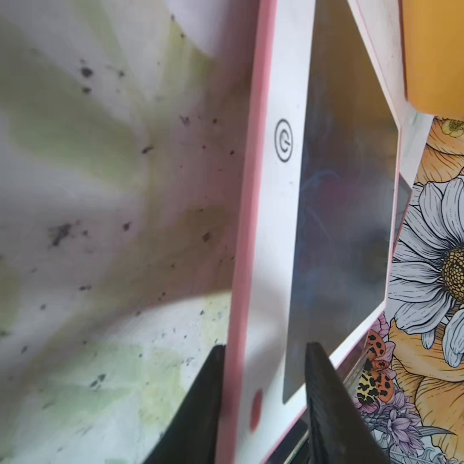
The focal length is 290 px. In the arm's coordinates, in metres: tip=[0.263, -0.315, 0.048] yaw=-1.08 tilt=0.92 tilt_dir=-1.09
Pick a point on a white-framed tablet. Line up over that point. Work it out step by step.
White-framed tablet: at (320, 179)
Where the gripper would land: (271, 362)
Error right in the image ≈ 0.052 m
Error up in the image ≈ 0.040 m
Image right, in the arm's axes = (cos(yaw), sin(yaw)) = (cos(-1.08), sin(-1.08)) = (0.471, -0.882)
Image up, in the arm's axes = (-sin(yaw), cos(yaw)) = (0.882, 0.471)
Move = error right × image right + error up × image up = 0.052 × (0.471, -0.882) + 0.040 × (0.882, 0.471) = (0.060, -0.027) m
New position = tip + move = (0.263, -0.315) + (0.060, -0.027) = (0.323, -0.342) m
Distance to move = √(0.060² + (-0.027)²) = 0.066 m
Lined up already (within 0.02 m)? 0.066 ≥ 0.02, so no
